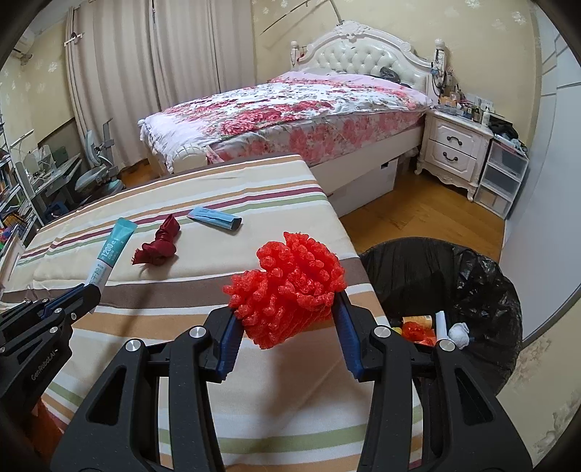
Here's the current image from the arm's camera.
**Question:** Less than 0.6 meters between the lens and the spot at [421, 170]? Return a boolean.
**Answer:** false

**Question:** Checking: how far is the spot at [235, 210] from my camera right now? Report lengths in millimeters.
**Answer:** 265 millimeters

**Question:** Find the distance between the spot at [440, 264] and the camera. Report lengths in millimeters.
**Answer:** 290 millimeters

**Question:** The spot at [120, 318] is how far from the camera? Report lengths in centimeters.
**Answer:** 15.7 centimeters

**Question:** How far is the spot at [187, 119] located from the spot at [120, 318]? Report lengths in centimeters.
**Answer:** 84.6 centimeters

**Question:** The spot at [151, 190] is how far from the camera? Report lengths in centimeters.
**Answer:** 34.2 centimeters

